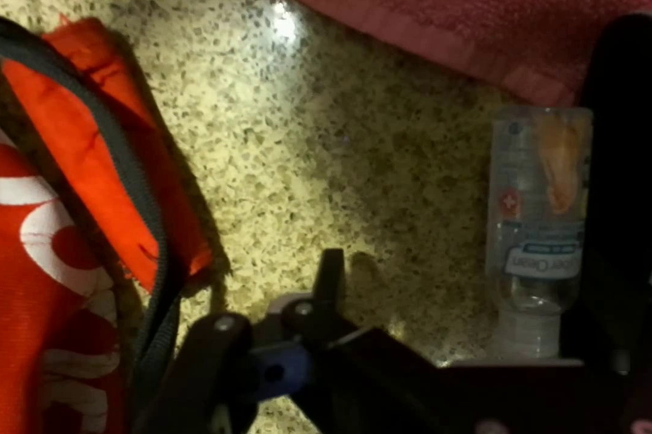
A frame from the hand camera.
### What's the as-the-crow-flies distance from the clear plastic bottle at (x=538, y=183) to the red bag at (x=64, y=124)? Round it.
17 centimeters

